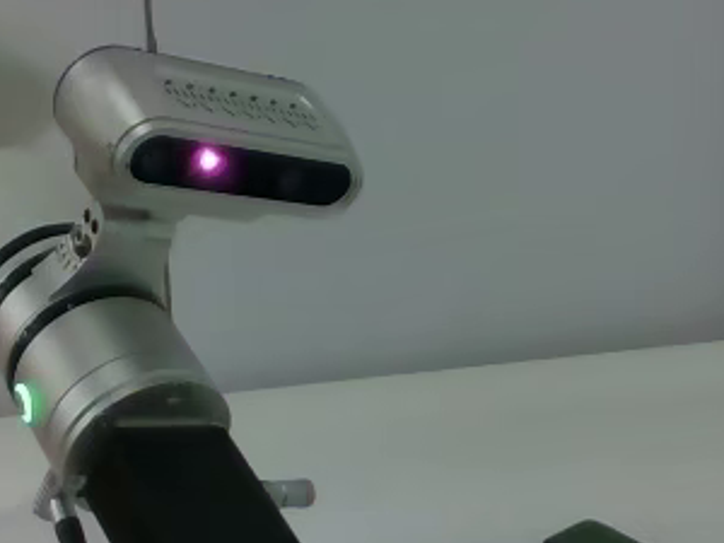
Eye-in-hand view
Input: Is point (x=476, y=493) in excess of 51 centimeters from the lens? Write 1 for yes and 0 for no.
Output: 1
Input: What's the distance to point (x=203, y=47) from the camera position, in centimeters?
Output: 79.8
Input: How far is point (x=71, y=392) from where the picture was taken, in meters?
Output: 0.430
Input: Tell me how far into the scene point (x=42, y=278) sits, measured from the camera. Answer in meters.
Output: 0.458
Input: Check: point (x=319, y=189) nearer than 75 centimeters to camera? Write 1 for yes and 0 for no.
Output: 1
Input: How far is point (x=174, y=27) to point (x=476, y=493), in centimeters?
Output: 30.2
